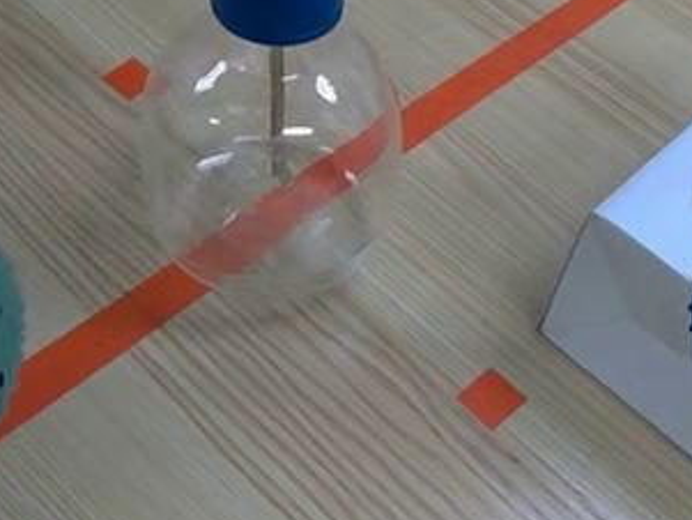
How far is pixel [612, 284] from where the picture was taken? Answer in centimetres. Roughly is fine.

30cm.

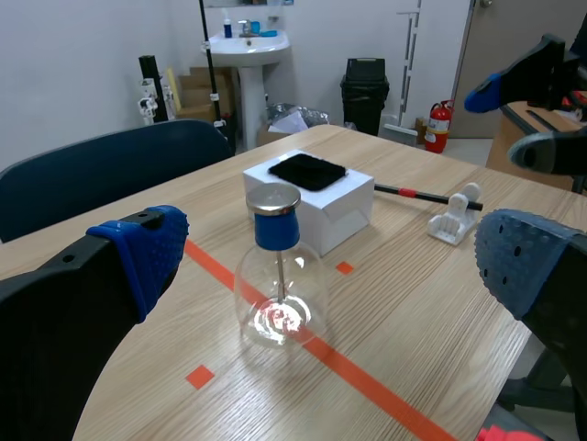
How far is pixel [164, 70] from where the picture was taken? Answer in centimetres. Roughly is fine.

217cm.

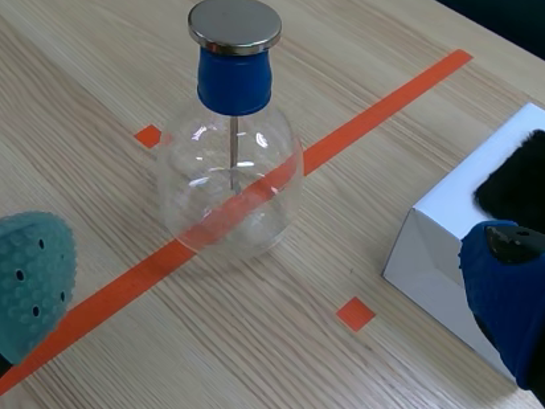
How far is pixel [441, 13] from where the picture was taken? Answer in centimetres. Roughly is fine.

58cm.

